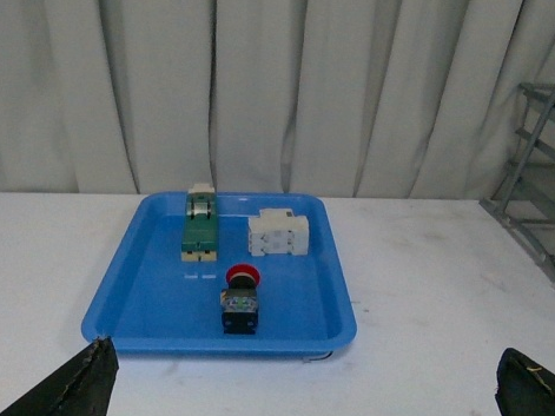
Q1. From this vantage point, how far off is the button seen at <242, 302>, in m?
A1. 0.475 m

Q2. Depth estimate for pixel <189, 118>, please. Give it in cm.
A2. 68.9 cm

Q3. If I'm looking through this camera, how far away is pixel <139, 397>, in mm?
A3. 400 mm

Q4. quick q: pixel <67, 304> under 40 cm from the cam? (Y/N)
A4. N

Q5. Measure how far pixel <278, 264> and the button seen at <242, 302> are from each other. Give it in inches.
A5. 5.1 in

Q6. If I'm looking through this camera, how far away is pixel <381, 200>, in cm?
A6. 78.1 cm

